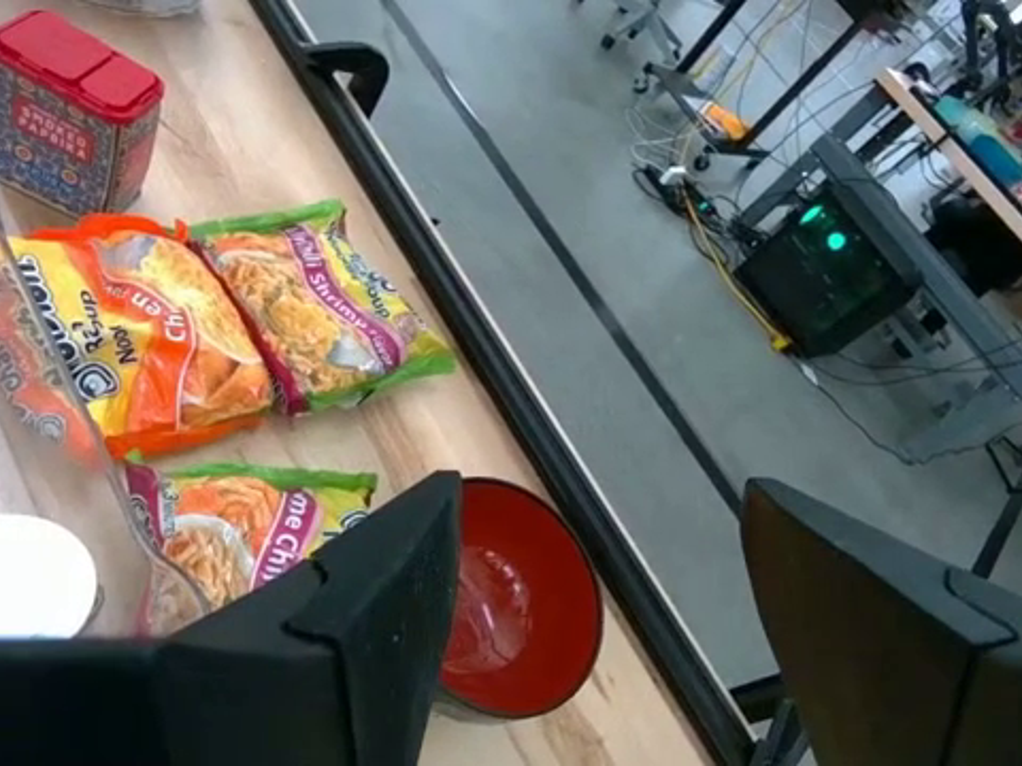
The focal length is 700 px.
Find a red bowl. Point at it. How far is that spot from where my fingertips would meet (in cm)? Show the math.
Where the fingertips would meet: pixel (608, 505), depth ≈ 10.9 cm
Red bowl: pixel (529, 603), depth ≈ 35.9 cm
Ahead = object depth - fingertip depth = 35.9 - 10.9 = 25.0 cm
Right of the fingertips ≈ -1.7 cm
Down from the fingertips ≈ 9.3 cm
Straight-line distance = √(ahead² + right² + down²) = √(25.0² + (-1.7)² + 9.3²) = 26.7 cm
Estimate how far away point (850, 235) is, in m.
2.589
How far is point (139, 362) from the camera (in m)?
0.322
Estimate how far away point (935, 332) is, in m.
3.103
